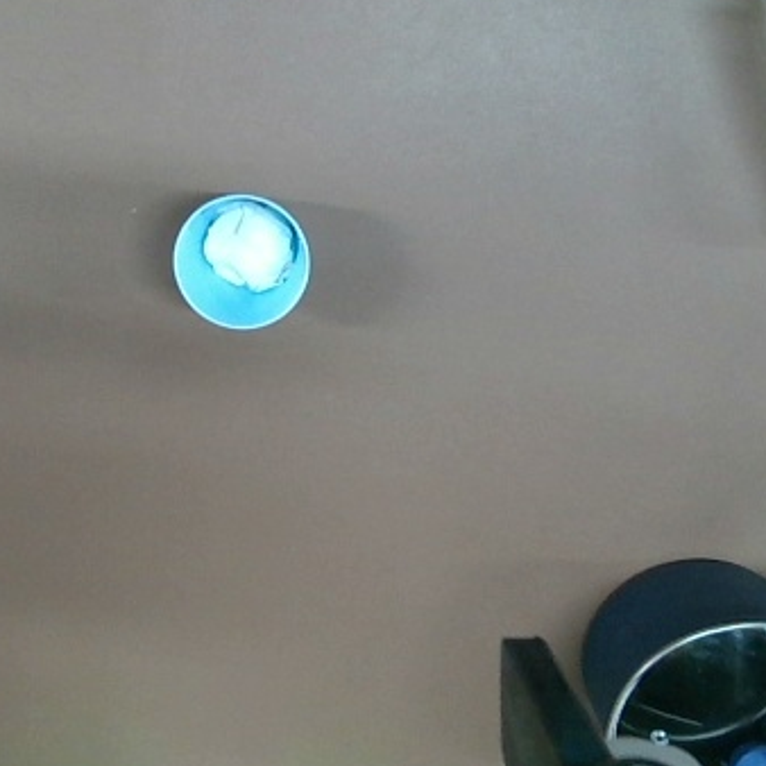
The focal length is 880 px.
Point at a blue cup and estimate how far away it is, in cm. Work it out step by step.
Location: (241, 250)
Edges: (175, 262), (309, 262)
Apparent size = 309 − 175 = 134 px
Real size ≈ 8.1 cm
Depth = focal length × real size / apparent size = 880 × 8.1 / 134 = 53.2 cm
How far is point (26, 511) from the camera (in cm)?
62.7
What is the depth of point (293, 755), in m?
0.675
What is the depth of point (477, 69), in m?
0.532
